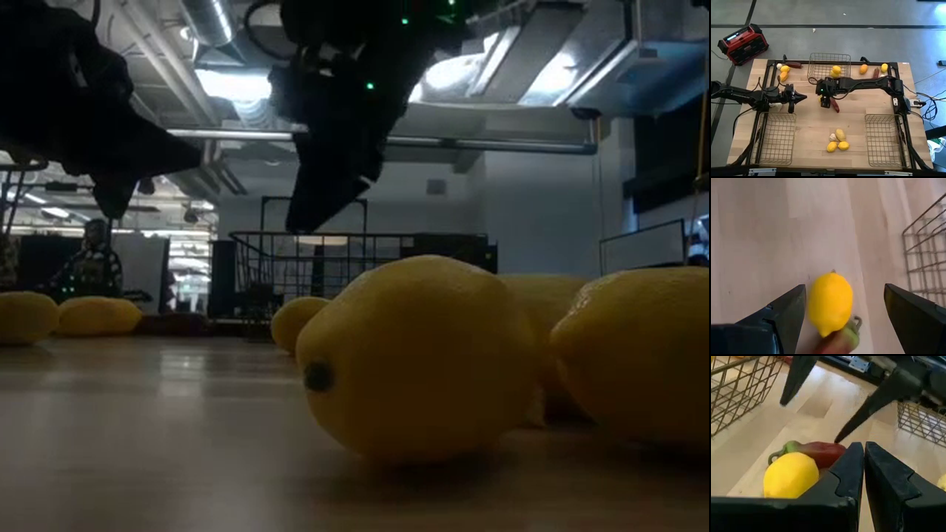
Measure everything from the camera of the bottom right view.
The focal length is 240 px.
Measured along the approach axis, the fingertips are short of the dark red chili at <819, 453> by 0.168 m.
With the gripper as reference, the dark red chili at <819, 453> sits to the left.
